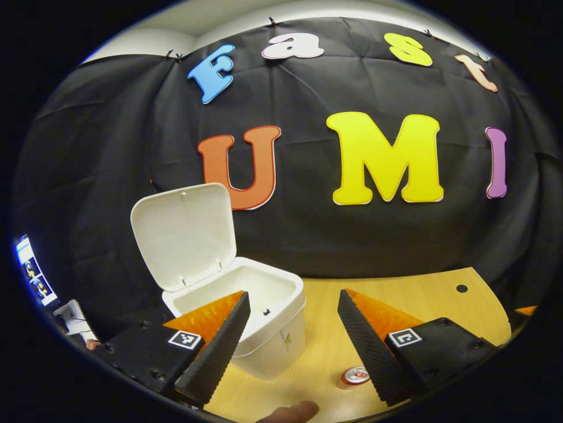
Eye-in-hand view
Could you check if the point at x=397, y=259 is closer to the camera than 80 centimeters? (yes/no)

yes

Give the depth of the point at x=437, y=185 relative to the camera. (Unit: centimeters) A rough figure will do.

approximately 38 centimeters

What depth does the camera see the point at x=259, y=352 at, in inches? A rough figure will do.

approximately 7 inches

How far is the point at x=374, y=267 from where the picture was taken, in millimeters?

approximately 540 millimeters

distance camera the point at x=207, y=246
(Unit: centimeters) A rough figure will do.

approximately 33 centimeters

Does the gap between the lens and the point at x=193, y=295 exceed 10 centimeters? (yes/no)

yes

